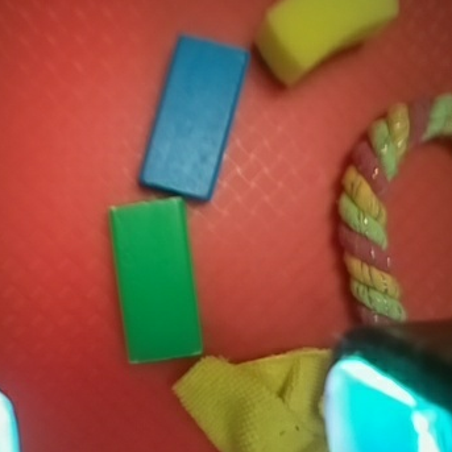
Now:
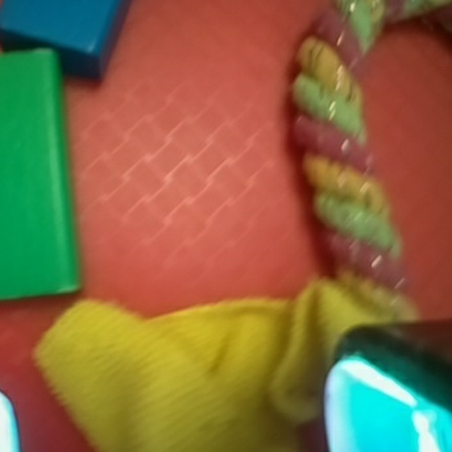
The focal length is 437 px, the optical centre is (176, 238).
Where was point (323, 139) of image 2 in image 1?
[358, 247]
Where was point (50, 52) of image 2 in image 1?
[179, 197]
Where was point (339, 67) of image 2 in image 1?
[373, 197]
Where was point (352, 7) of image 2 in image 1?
[383, 150]
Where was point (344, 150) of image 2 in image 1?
[373, 255]
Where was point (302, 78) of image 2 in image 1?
[345, 198]
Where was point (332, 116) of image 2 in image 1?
[366, 231]
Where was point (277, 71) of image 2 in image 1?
[327, 186]
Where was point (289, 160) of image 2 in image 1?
[333, 250]
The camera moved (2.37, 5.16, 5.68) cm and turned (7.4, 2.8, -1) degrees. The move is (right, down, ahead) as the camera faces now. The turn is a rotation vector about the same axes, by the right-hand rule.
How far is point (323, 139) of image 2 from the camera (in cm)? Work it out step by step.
Same point in image 1: (358, 247)
Lens distortion: small
Corrected for the turn = (358, 247) rotated by (-7.4, -2.8, 1) degrees = (335, 306)
Shift in y = 306 − 139 = 167 px
Pixels from centre = 306 − 238 = 68 px
Depth = (focal length × move down − pixels from centre × move ahead) ÷ shift = (437 × 5.16 − 68 × 5.68) ÷ 167 = (2254.92 − 386.24) ÷ 167 = 1868.68 ÷ 167 = 11.2 cm
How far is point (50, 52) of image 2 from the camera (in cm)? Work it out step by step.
Same point in image 1: (179, 197)
Lens distortion: small
Corrected for the turn = (179, 197) rotated by (-7.4, -2.8, 1) degrees = (158, 253)
Shift in y = 253 − 52 = 201 px
Pixels from centre = 253 − 238 = 15 px
Depth = (focal length × move down − pixels from centre × move ahead) ÷ shift = (437 × 5.16 − 15 × 5.68) ÷ 201 = (2254.92 − 85.2) ÷ 201 = 2169.72 ÷ 201 = 10.8 cm
